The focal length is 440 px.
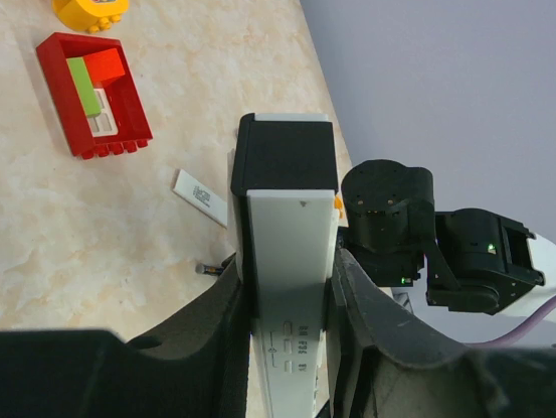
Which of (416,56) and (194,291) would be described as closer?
(194,291)

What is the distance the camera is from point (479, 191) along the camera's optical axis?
80.4 centimetres

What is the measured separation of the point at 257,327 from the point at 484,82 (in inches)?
30.73

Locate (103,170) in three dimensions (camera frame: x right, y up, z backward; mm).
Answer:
(-158, 35, -398)

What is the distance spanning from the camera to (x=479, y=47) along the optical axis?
0.752 m

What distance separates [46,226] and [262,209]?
0.309 meters

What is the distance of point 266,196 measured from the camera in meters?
0.091

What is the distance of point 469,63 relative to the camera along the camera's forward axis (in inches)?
30.19

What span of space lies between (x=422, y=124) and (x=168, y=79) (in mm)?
528

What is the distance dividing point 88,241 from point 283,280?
307 mm

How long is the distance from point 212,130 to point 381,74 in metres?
0.461

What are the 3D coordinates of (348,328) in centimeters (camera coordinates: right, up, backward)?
(1.5, -2.5, -9.2)

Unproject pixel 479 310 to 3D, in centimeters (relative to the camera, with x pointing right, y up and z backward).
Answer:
(16.6, -8.4, -35.2)

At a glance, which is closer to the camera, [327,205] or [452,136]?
[327,205]

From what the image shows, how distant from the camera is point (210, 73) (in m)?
0.559

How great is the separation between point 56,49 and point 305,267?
1.119ft

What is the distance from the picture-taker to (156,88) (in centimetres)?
47.6

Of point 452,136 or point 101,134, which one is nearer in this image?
point 101,134

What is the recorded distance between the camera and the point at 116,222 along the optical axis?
1.301 feet

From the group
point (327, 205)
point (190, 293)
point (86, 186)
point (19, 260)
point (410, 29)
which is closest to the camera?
point (327, 205)

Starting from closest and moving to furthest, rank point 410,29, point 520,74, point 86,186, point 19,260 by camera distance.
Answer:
1. point 19,260
2. point 86,186
3. point 520,74
4. point 410,29

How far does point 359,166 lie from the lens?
0.349 meters

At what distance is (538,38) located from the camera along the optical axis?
0.704 m
